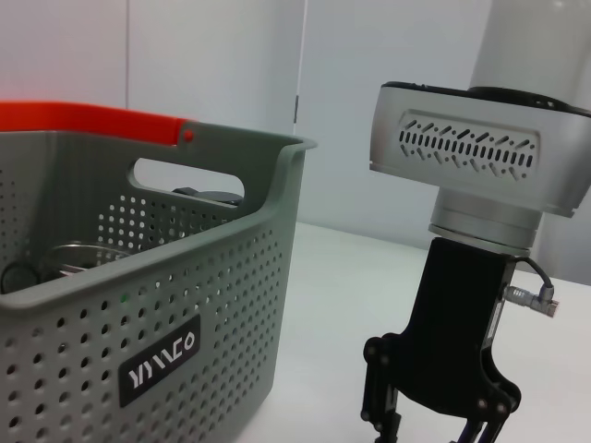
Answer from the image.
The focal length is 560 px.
**Please report the distance between the lens and the point at x=341, y=109. Use cm.**
About 87.8 centimetres.

**Can you tell how far the point at x=335, y=110 is from the camera (cm)?**
About 88.2 centimetres.

**Relative to the camera, is the point at x=398, y=353 nearer than the point at x=528, y=392? True or false?**
True.

